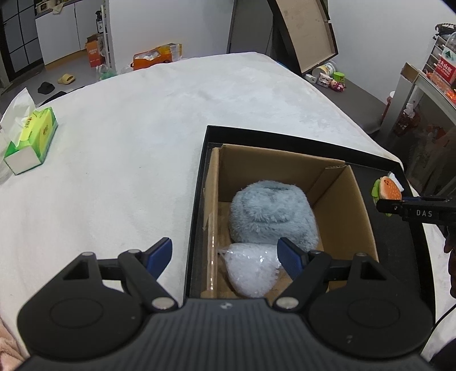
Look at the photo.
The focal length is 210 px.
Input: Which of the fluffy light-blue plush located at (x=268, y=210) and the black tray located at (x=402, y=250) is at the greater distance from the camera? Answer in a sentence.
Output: For the fluffy light-blue plush located at (x=268, y=210) versus the black tray located at (x=402, y=250), the deeper object is the black tray.
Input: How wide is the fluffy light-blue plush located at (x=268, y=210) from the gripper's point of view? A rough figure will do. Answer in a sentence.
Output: A grasp on the fluffy light-blue plush located at (x=268, y=210) requires a jaw opening of about 9 cm.
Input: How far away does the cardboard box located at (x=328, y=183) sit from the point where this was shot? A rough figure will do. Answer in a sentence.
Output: From the viewpoint of this photo, the cardboard box located at (x=328, y=183) is 24 cm away.
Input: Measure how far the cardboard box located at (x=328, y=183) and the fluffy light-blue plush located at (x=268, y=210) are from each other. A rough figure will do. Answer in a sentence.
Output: Measured point to point, the cardboard box located at (x=328, y=183) and the fluffy light-blue plush located at (x=268, y=210) are 11 cm apart.
